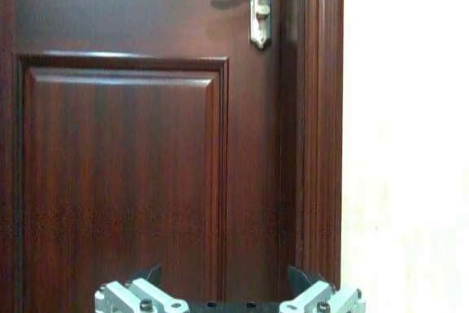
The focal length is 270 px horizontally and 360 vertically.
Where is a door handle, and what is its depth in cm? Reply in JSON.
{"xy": [260, 36], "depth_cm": 57.7}
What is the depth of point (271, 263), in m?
0.593
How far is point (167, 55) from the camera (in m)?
0.573
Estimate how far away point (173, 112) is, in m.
0.580
